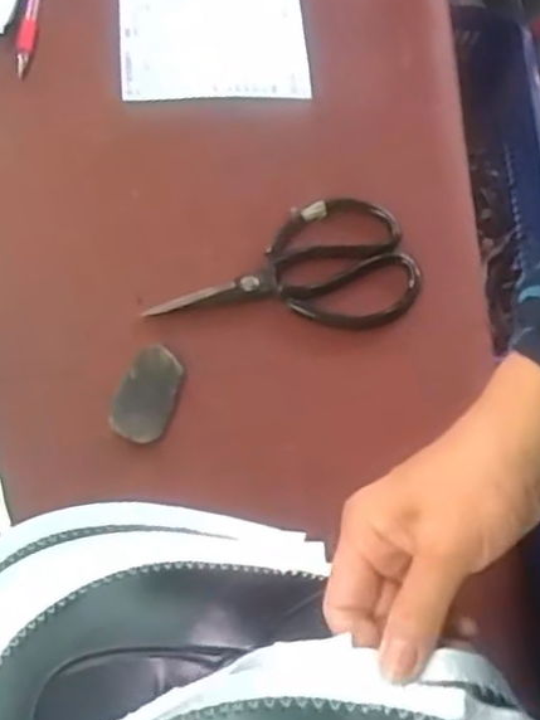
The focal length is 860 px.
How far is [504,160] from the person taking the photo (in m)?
1.403

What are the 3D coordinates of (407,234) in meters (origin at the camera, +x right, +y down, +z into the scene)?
(0.100, -0.092, 0.625)

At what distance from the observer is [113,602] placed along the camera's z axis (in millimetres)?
476

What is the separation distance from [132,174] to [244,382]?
7.07 inches

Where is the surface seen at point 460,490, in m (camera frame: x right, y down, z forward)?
(0.083, 0.056, 0.384)

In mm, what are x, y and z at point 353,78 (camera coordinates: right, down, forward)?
(66, -226, 678)

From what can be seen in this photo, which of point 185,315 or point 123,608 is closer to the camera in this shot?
point 123,608

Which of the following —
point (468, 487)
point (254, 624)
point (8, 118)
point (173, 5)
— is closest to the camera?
point (468, 487)

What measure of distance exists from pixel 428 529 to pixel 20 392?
0.968ft

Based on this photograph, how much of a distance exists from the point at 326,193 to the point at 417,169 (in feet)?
0.246

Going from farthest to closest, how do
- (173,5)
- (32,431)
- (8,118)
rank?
1. (173,5)
2. (8,118)
3. (32,431)

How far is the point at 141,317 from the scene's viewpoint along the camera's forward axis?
1.910ft

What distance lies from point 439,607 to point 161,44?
19.40 inches

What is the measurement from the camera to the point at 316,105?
658 mm

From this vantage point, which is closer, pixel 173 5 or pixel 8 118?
pixel 8 118

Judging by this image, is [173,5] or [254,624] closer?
[254,624]

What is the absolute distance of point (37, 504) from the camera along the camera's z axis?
1.724 feet

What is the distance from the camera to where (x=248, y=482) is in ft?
1.804

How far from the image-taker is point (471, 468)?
0.386 meters

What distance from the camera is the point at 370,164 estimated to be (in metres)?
0.648

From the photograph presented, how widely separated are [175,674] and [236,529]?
98mm

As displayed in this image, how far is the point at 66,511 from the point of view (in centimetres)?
52.1

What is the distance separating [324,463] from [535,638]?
0.157 metres
